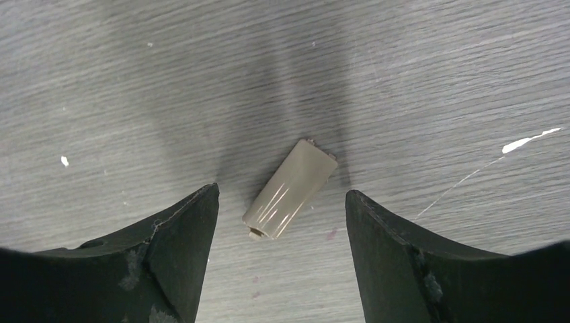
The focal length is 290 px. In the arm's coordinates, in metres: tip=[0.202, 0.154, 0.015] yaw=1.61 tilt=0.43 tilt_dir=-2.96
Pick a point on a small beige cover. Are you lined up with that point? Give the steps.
Small beige cover: pixel (290, 190)
Where the gripper would land: (281, 189)
Gap right in the image ~ 0.005 m
Gap up in the image ~ -0.001 m
Image right, in the arm's axes = (cos(yaw), sin(yaw)) = (cos(1.61), sin(1.61)) = (-0.039, 0.999)
Image up, in the arm's axes = (-sin(yaw), cos(yaw)) = (-0.999, -0.039)
Move = gap right * image right + gap up * image up = 0.005 * (-0.039, 0.999) + (-0.001) * (-0.999, -0.039) = (0.001, 0.005) m
New position = tip + move = (0.202, 0.154) + (0.001, 0.005) = (0.203, 0.159) m
Length of the move = sqrt(0.001**2 + 0.005**2) = 0.005 m
Lined up (within 0.02 m)? 0.005 < 0.02, so yes
